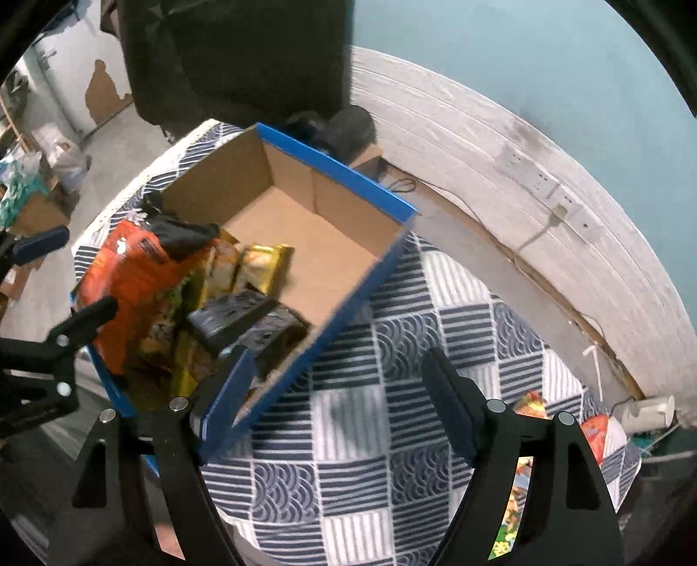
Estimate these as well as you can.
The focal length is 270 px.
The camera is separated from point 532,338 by 261mm.
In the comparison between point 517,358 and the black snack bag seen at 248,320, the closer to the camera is the black snack bag seen at 248,320.
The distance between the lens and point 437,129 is 620mm.
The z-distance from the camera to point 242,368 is 96mm.
